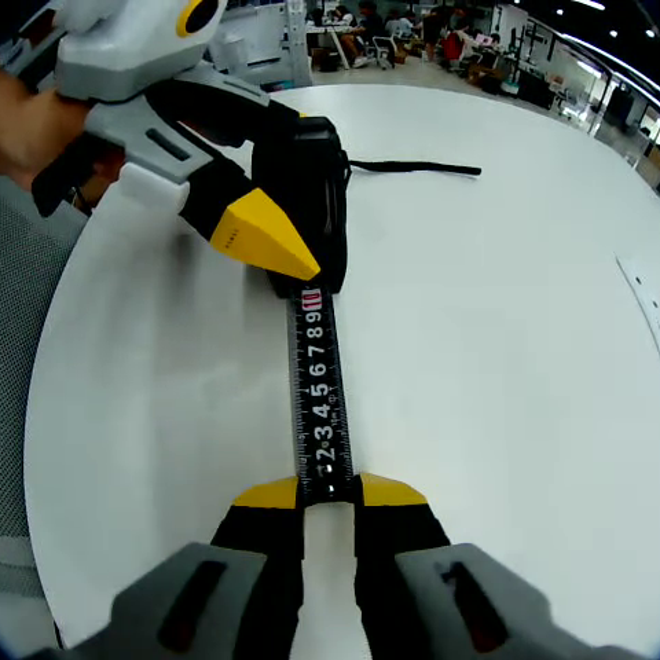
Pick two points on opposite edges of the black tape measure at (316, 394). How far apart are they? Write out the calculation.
True span ≈ 2.2 cm
Endpoints: (292, 396), (343, 392)
Span in the image = sqrt((343 - 292)^2 + (396 - 392)^2) = 51 px
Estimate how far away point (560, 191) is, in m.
0.226
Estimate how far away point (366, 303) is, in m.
0.165
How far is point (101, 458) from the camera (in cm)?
12.8
